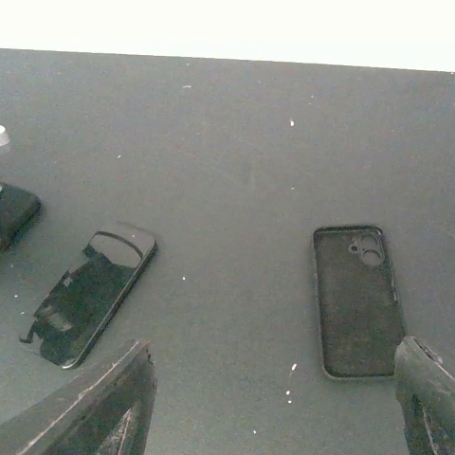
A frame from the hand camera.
Compared with the right side of the image, does the left side show more or less of the glossy black bare phone? more
Rotating the image by a half turn, which half holds the glossy black bare phone, right or left? right
